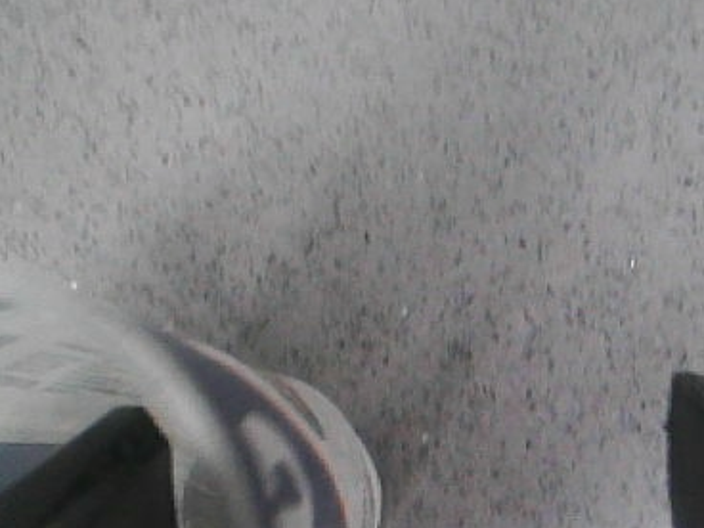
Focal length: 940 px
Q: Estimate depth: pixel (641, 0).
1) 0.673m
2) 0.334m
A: 2) 0.334m
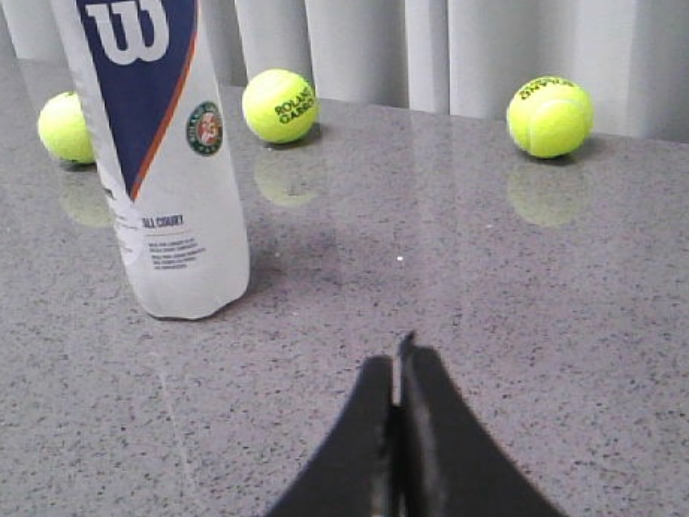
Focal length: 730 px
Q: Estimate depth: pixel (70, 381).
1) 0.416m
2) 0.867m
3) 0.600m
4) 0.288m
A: 1) 0.416m
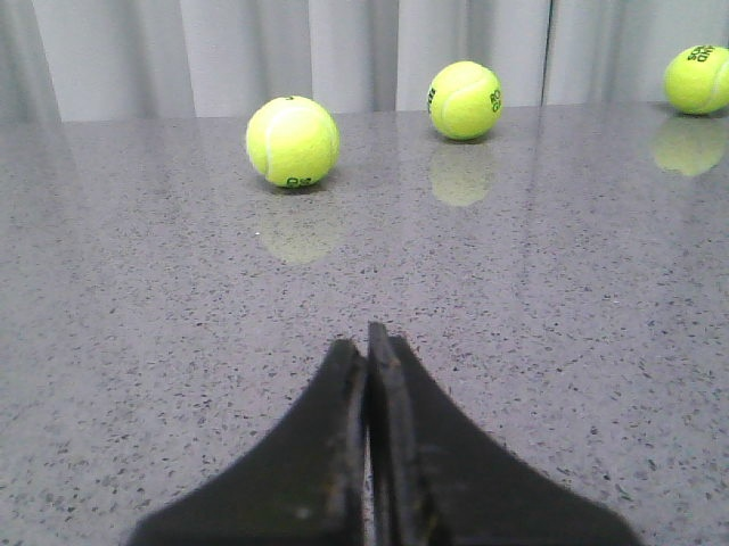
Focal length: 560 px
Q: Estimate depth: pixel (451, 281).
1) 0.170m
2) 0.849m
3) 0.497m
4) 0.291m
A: 4) 0.291m
